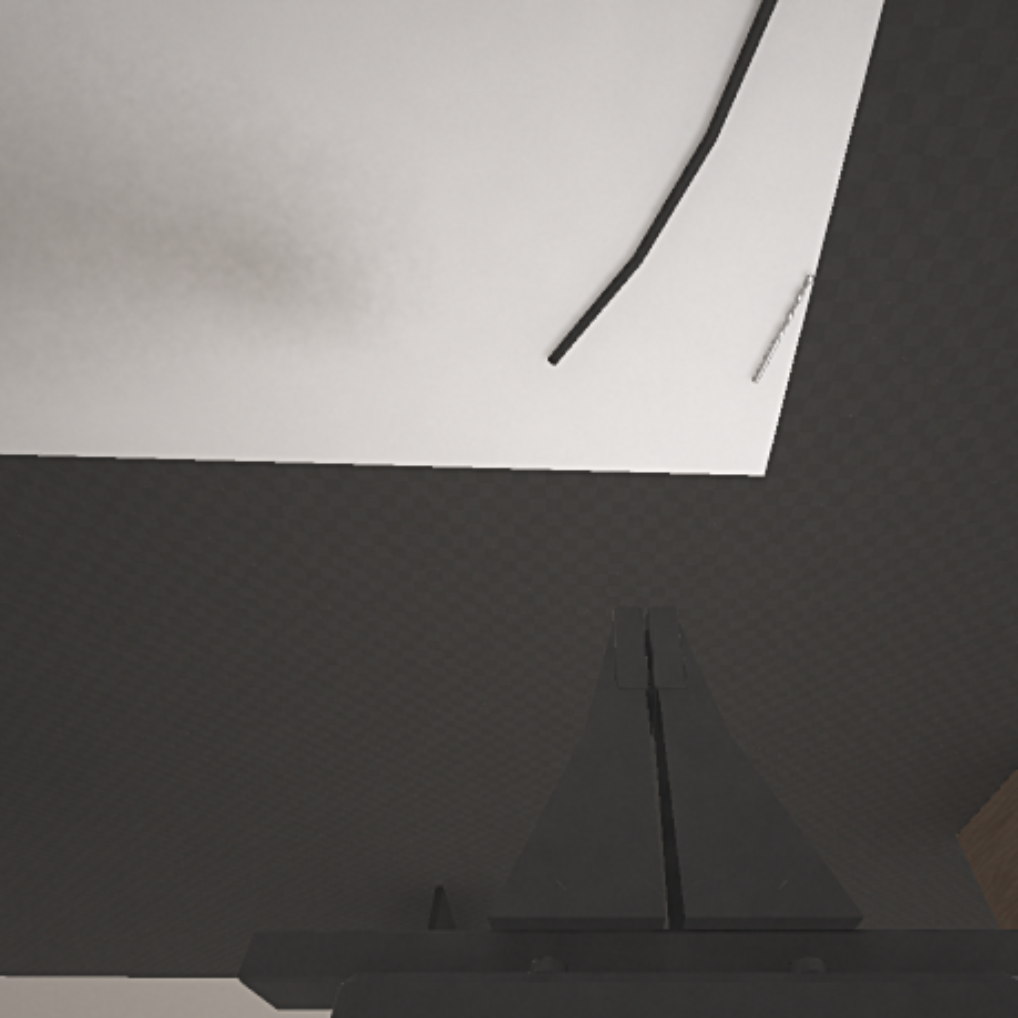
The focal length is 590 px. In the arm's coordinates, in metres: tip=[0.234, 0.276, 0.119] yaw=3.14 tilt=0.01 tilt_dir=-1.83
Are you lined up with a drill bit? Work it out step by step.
Drill bit: pixel (781, 331)
Spot straight below the gripper: (619, 360)
Error right in the picture ≈ 0.069 m
Error up in the picture ≈ 0.013 m
Picture right, in the arm's axes = (cos(yaw), sin(yaw)) = (cos(3.14), sin(3.14)) = (-1.000, 0.002)
Picture up, in the arm's axes = (-sin(yaw), cos(yaw)) = (-0.002, -1.000)
Move = error right × picture right + error up × picture up = 0.069 × (-1.000, 0.002) + 0.013 × (-0.002, -1.000) = (-0.069, -0.013) m
Goal = tip + move = (0.234, 0.276) + (-0.069, -0.013) = (0.165, 0.263) m
Length of the move = √((-0.069)² + (-0.013)²) = 0.070 m
Lined up (within 0.02 m)? 0.070 ≥ 0.02, so no
